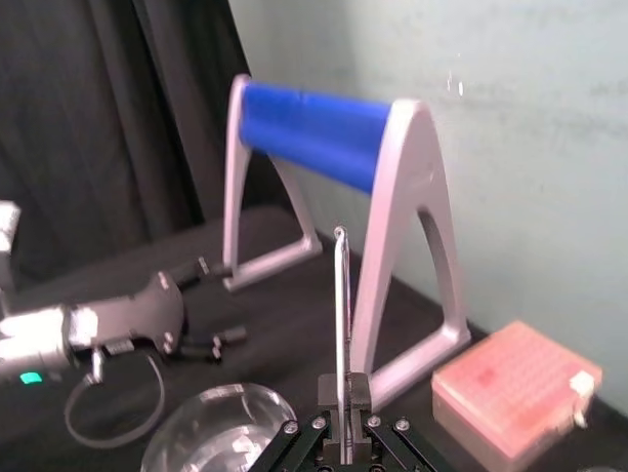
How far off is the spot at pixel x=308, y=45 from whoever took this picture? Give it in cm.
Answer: 100cm
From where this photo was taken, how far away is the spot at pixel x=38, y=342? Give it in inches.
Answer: 13in
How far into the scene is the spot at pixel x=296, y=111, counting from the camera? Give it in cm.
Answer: 40cm
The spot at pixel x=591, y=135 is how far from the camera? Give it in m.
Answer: 0.53m
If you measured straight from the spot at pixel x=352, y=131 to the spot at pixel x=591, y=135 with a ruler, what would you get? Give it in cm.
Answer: 40cm
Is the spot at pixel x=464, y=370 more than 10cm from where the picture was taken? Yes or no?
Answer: yes
